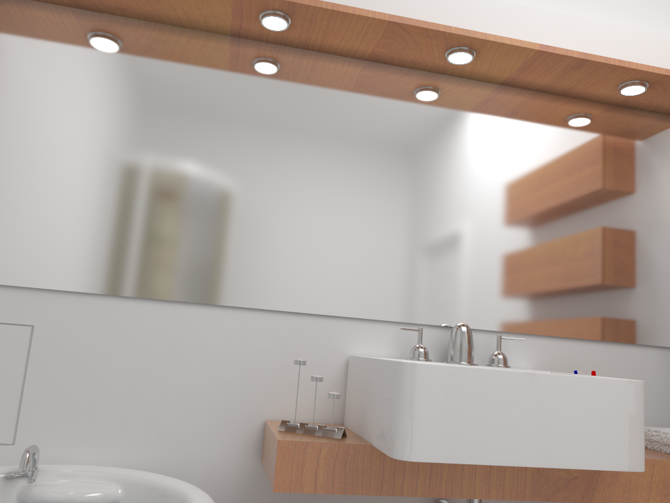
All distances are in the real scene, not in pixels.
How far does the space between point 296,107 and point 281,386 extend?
2.98 feet

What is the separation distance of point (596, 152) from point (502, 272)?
604 millimetres

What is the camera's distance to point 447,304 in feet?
6.36

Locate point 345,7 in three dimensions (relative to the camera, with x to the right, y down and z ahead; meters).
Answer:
(0.03, -0.73, 1.73)

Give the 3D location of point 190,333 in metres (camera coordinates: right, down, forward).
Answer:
(-0.44, 0.25, 1.76)

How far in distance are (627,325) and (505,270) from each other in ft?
1.63

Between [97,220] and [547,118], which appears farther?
[547,118]

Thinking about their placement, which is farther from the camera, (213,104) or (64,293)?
(213,104)

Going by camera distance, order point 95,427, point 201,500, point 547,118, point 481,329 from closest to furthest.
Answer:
1. point 201,500
2. point 95,427
3. point 481,329
4. point 547,118

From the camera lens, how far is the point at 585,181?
2116 millimetres

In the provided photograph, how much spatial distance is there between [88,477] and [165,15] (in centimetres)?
138

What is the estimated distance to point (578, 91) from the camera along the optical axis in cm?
210

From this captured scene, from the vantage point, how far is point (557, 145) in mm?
2113

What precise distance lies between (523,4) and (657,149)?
747mm

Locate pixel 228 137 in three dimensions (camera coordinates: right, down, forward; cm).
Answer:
(-34, -37, 187)

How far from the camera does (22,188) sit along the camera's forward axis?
172cm

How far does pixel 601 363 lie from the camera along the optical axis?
2.03 m

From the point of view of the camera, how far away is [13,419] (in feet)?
5.36

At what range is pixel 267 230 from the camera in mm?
1849

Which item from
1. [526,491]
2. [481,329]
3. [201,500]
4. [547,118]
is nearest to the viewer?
[201,500]

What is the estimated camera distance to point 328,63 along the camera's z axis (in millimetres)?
1977

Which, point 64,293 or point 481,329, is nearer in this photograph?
point 64,293

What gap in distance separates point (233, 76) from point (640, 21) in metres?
1.61
